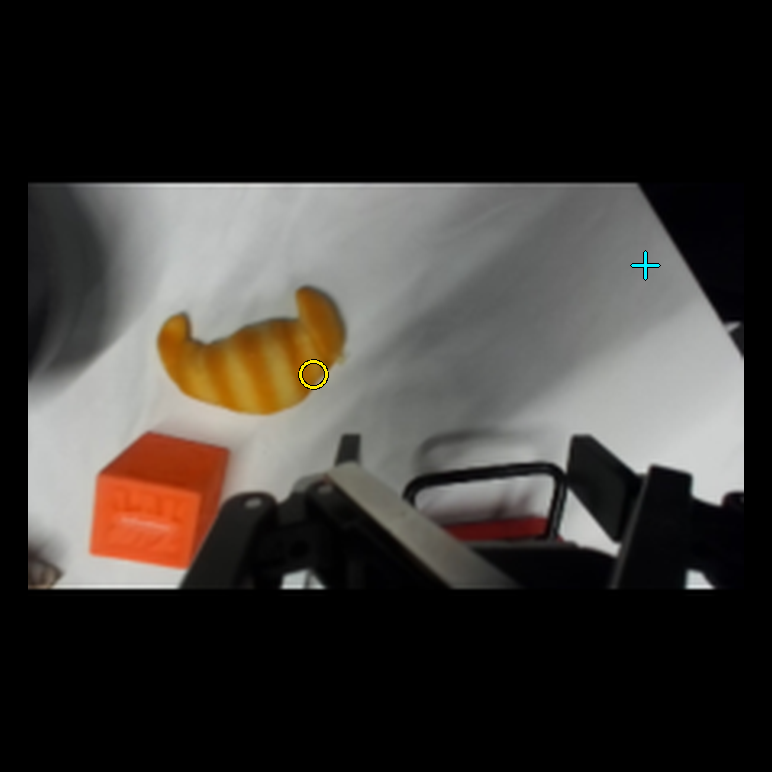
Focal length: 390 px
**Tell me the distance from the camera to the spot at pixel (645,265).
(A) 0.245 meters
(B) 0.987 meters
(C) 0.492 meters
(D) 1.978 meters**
(A)

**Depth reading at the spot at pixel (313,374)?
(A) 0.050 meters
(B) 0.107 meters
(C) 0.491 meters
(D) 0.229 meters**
(D)

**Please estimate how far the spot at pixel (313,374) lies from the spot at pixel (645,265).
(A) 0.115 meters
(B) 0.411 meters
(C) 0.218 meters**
(C)

